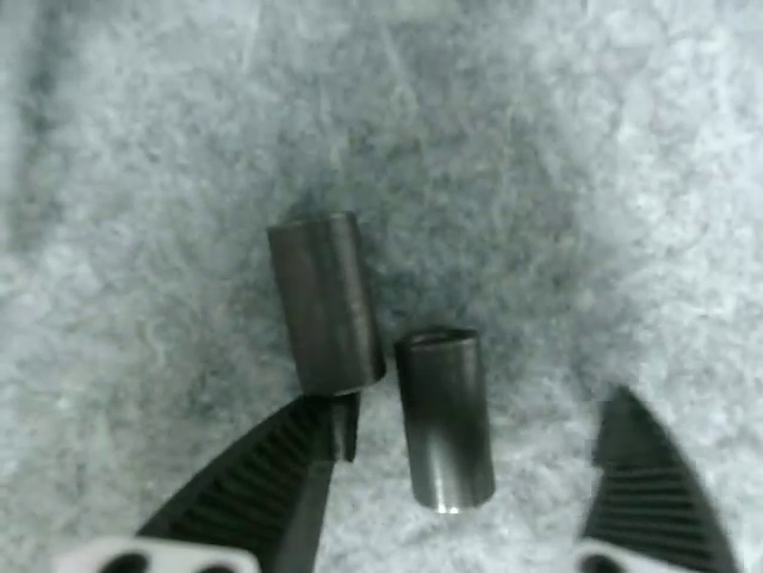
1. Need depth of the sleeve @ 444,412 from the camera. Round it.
The sleeve @ 444,412 sits about 10 cm away.
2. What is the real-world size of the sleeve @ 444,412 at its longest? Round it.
4 cm, roughly.
